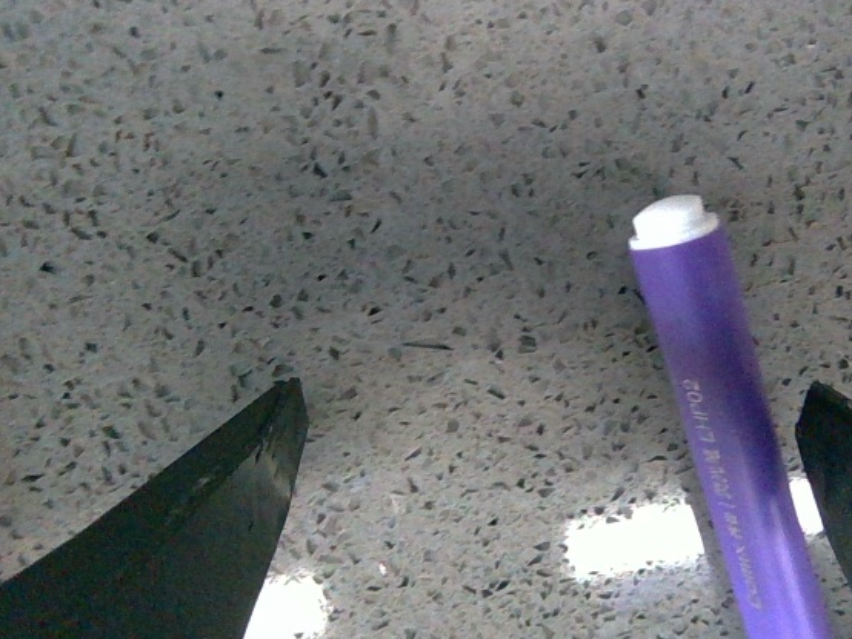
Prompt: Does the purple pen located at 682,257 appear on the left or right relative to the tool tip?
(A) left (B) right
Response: B

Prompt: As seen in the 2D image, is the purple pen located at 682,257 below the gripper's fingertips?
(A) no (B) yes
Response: A

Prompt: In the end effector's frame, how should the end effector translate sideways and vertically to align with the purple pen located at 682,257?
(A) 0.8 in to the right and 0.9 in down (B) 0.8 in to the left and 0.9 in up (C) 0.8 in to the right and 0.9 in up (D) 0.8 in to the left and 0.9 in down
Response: C

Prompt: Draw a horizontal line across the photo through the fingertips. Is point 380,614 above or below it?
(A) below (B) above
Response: A

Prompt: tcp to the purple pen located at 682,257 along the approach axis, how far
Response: 0.3 in

